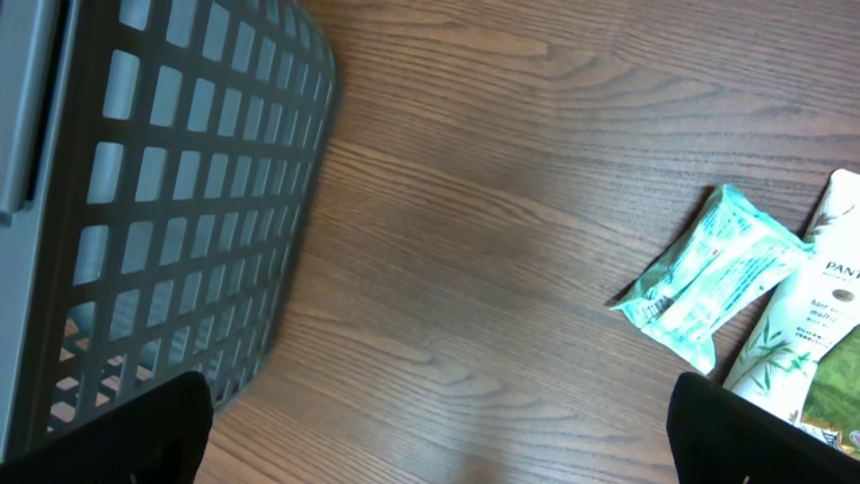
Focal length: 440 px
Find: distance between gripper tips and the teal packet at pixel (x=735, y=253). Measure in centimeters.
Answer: 30.2cm
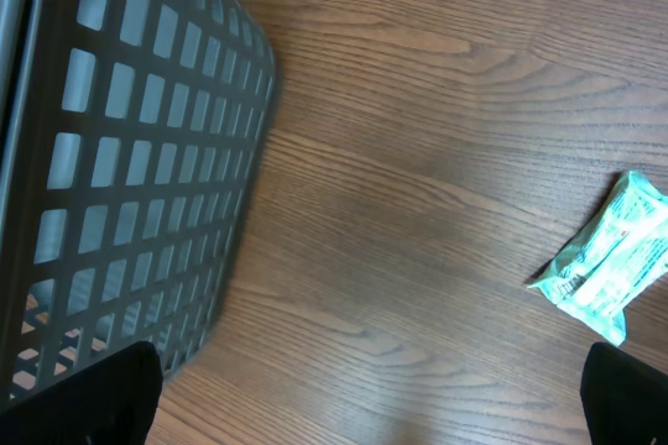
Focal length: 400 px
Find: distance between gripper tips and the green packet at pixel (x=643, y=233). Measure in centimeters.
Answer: 30.8cm
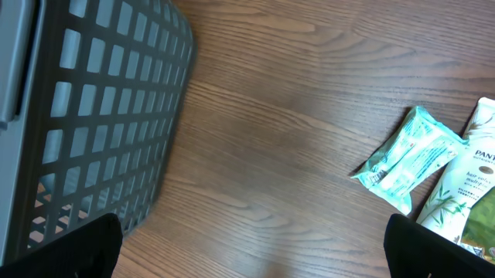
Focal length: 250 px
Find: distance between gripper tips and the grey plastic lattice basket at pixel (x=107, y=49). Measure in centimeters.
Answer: 18.6cm
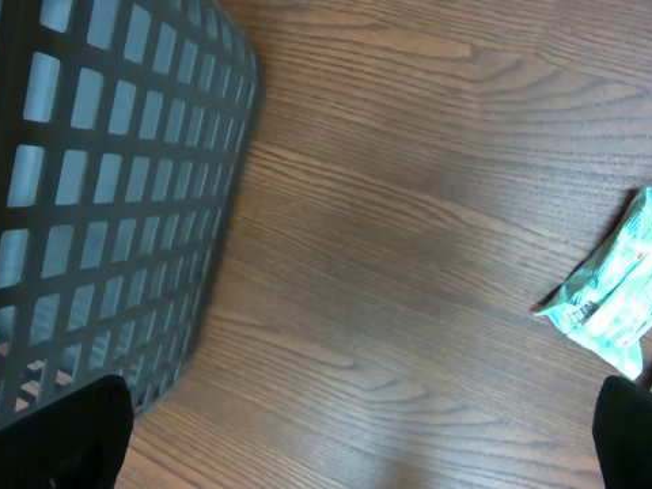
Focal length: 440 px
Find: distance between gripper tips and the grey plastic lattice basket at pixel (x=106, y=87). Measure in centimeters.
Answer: 18.6cm
